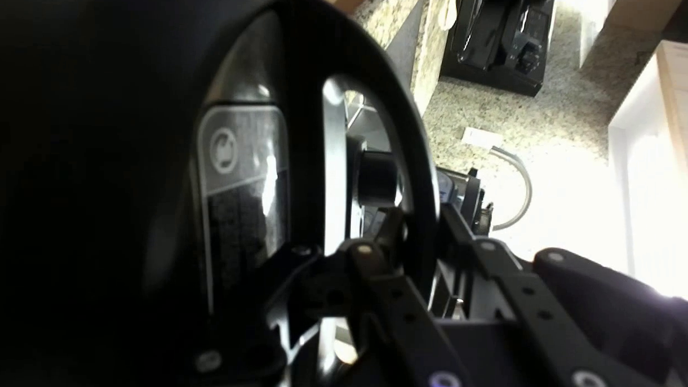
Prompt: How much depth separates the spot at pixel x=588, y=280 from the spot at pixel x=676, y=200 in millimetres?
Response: 690 mm

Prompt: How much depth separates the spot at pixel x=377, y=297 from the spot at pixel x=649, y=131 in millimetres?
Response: 975 mm

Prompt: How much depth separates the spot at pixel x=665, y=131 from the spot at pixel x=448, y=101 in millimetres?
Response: 454 mm

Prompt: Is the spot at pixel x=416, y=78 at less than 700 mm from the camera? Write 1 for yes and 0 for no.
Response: 0

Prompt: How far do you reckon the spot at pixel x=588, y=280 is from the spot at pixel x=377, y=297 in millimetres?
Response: 59 mm

